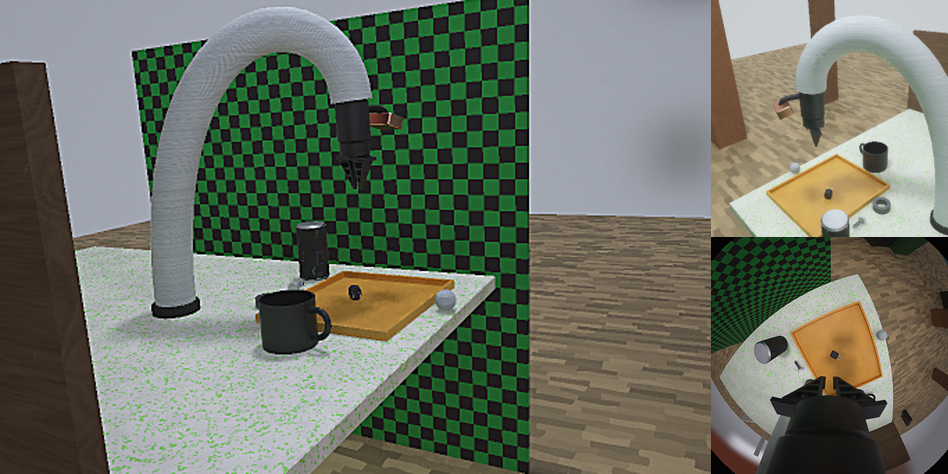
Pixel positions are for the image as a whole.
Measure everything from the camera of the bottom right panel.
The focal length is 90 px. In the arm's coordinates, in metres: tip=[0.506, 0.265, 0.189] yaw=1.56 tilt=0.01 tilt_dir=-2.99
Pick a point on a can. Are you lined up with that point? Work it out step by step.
Can: pixel (770, 348)
Where the gripper would land: (830, 345)
Offset right in the image ≈ -0.158 m
Offset up in the image ≈ 0.013 m (measured in the arm's xy plane; from this camera angle, the point appears below the landing spot)
Image right, in the arm's axes = (cos(yaw), sin(yaw)) = (cos(1.56), sin(1.56)) = (0.011, 1.000)
Image up, in the arm's axes = (-sin(yaw), cos(yaw)) = (-1.000, 0.011)
Move = offset right * image right + offset up * image up = -0.158 * (0.011, 1.000) + 0.013 * (-1.000, 0.011) = (-0.015, -0.158) m
Target = tip + move = (0.506, 0.265) + (-0.015, -0.158) = (0.491, 0.107) m
Distance to move = sqrt((-0.015)^2 + (-0.158)^2) = 0.159 m
Lined up (within 0.02 m)? 0.159 >= 0.02, so no
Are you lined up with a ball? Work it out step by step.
Ball: pixel (882, 334)
Where the gripper would land: (830, 345)
Offset right in the image ≈ 0.170 m
Offset up in the image ≈ 0.052 m
Image right, in the arm's axes = (cos(yaw), sin(yaw)) = (cos(1.56), sin(1.56)) = (0.011, 1.000)
Image up, in the arm's axes = (-sin(yaw), cos(yaw)) = (-1.000, 0.011)
Move = offset right * image right + offset up * image up = 0.170 * (0.011, 1.000) + 0.052 * (-1.000, 0.011) = (-0.050, 0.171) m
Target = tip + move = (0.506, 0.265) + (-0.050, 0.171) = (0.456, 0.436) m
Distance to move = sqrt((-0.050)^2 + 0.171^2) = 0.178 m
Lined up (within 0.02 m)? 0.178 >= 0.02, so no
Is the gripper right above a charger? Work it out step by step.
Charger: pixel (835, 355)
Where the gripper would land: (830, 345)
Offset right in the image ≈ 0.016 m
Offset up in the image ≈ -0.027 m
Image right, in the arm's axes = (cos(yaw), sin(yaw)) = (cos(1.56), sin(1.56)) = (0.011, 1.000)
Image up, in the arm's axes = (-sin(yaw), cos(yaw)) = (-1.000, 0.011)
Move = offset right * image right + offset up * image up = 0.016 * (0.011, 1.000) + (-0.027) * (-1.000, 0.011) = (0.027, 0.016) m
Target = tip + move = (0.506, 0.265) + (0.027, 0.016) = (0.533, 0.281) m
Distance to move = sqrt(0.027^2 + 0.016^2) = 0.031 m
Lined up (within 0.02 m)? 0.031 >= 0.02, so no
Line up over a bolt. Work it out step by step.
Bolt: pixel (798, 367)
Where the gripper would land: (830, 345)
Offset right in the image ≈ -0.116 m
Offset up in the image ≈ -0.082 m
Image right, in the arm's axes = (cos(yaw), sin(yaw)) = (cos(1.56), sin(1.56)) = (0.011, 1.000)
Image up, in the arm's axes = (-sin(yaw), cos(yaw)) = (-1.000, 0.011)
Move = offset right * image right + offset up * image up = -0.116 * (0.011, 1.000) + (-0.082) * (-1.000, 0.011) = (0.081, -0.117) m
Target = tip + move = (0.506, 0.265) + (0.081, -0.117) = (0.587, 0.148) m
Distance to move = sqrt(0.081^2 + (-0.117)^2) = 0.142 m
Lined up before moving (within 0.02 m)? 0.142 >= 0.02, so no
